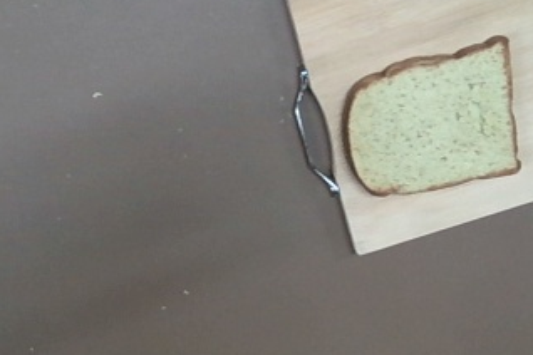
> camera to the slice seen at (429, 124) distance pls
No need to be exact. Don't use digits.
fifty-four centimetres
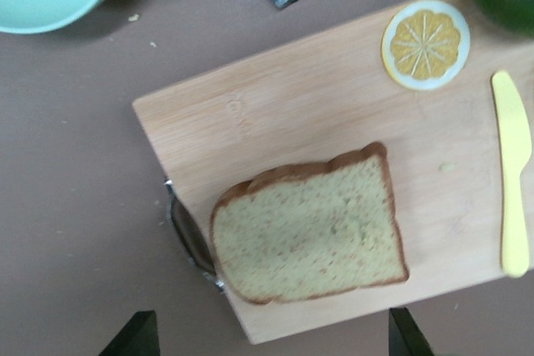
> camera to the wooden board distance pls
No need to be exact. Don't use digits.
twenty-eight centimetres
